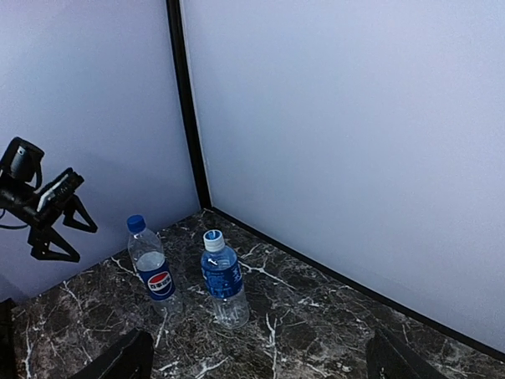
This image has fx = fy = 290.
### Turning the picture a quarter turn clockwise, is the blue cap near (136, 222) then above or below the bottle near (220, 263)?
Above.

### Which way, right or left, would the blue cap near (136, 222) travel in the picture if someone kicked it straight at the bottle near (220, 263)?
Right.

